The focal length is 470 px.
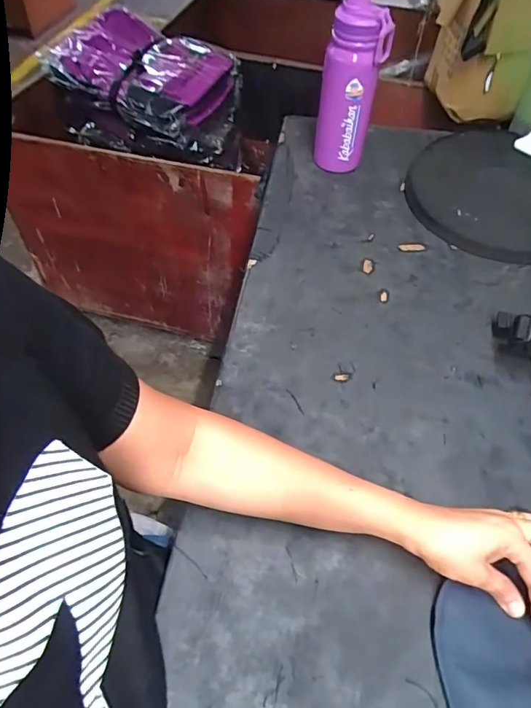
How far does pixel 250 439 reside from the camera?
1.340ft

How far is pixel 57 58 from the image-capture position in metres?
1.25

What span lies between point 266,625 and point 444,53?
137.1cm

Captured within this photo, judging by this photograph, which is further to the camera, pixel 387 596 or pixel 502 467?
pixel 502 467

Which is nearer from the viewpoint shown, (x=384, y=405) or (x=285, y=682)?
(x=285, y=682)

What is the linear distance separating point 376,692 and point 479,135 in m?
0.80

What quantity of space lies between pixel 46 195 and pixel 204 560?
1.10m

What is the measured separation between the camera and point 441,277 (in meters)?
0.64

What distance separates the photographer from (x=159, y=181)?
3.551 feet

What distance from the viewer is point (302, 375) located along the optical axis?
0.53 m

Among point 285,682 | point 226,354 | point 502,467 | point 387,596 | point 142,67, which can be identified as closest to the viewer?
point 285,682

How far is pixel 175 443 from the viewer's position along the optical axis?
14.53 inches

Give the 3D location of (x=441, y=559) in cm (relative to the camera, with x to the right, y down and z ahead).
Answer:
(14.1, 16.5, 37.6)

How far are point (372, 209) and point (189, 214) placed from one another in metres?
0.56

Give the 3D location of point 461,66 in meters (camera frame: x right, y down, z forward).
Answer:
(0.463, -0.677, 1.104)

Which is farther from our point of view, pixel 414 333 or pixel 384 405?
pixel 414 333

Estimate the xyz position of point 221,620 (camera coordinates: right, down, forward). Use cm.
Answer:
(-3.6, 21.8, 38.4)

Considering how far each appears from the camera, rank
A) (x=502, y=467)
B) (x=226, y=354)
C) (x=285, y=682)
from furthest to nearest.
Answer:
(x=226, y=354), (x=502, y=467), (x=285, y=682)

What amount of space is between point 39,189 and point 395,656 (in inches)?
48.87

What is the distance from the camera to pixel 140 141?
4.248 ft

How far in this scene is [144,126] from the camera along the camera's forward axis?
126.3cm

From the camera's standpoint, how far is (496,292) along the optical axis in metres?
0.62

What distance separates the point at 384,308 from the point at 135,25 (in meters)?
1.25
